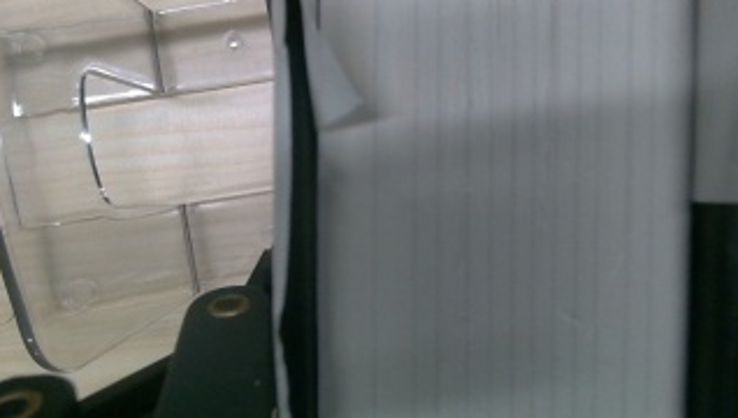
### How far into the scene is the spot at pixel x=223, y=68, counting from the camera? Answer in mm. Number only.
253

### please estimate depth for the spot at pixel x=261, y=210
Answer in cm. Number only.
26.0

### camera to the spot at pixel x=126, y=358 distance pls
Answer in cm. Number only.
26.7

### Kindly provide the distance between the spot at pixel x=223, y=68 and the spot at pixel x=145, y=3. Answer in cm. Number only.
5.0

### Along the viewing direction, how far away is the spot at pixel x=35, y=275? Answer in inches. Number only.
10.3

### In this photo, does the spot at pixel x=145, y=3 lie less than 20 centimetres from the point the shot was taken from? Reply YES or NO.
NO

